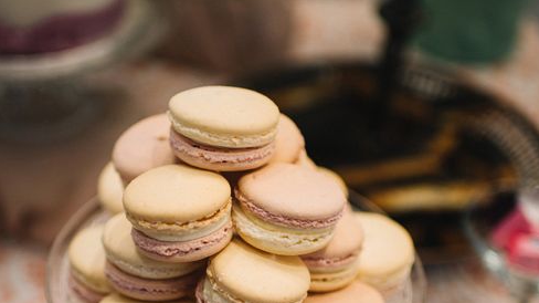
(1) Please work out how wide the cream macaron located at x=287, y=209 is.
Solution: 4.6 cm
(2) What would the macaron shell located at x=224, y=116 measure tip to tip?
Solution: 4.6 cm
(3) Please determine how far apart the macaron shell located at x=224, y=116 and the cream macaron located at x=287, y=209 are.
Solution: 4.7 cm
